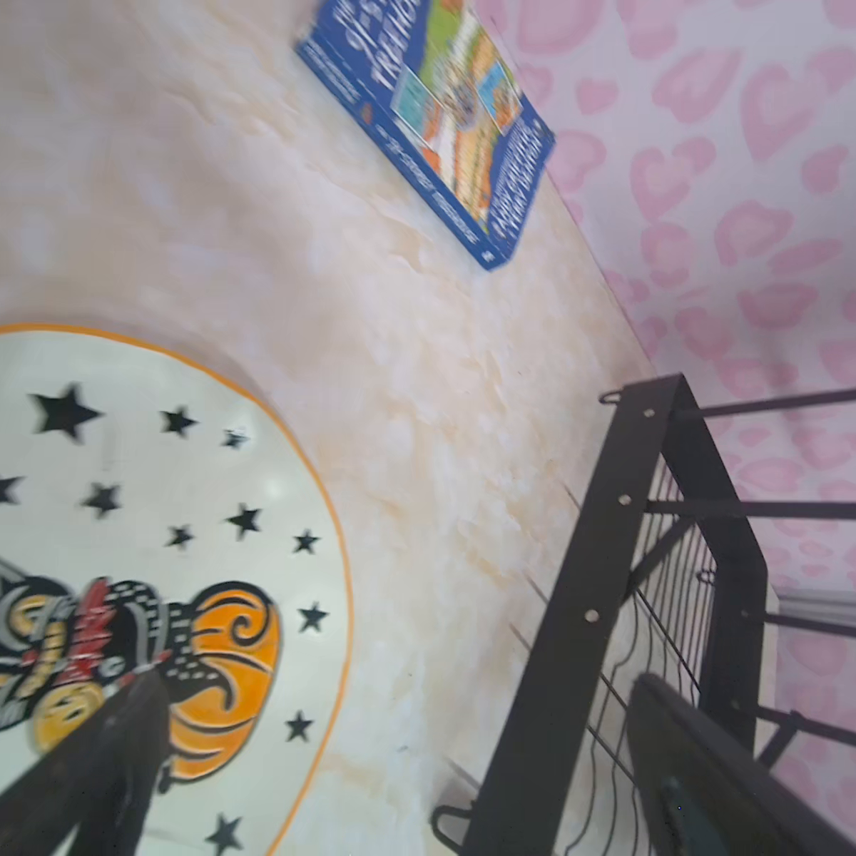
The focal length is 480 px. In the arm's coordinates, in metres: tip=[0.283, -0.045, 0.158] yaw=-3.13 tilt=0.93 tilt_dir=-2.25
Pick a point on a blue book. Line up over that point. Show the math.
Blue book: at (412, 66)
Going straight down, the gripper lands at: (159, 613)
Error right in the image ≈ 0.123 m
Error up in the image ≈ 0.317 m
Image right, in the arm's axes = (cos(yaw), sin(yaw)) = (cos(-3.13), sin(-3.13)) = (-1.000, -0.012)
Image up, in the arm's axes = (-sin(yaw), cos(yaw)) = (0.012, -1.000)
Move = error right * image right + error up * image up = 0.123 * (-1.000, -0.012) + 0.317 * (0.012, -1.000) = (-0.119, -0.318) m
Target = tip + move = (0.283, -0.045) + (-0.119, -0.318) = (0.164, -0.363) m
Distance to move = sqrt((-0.119)^2 + (-0.318)^2) = 0.340 m
Lined up before moving (within 0.02 m)? 0.340 >= 0.02, so no
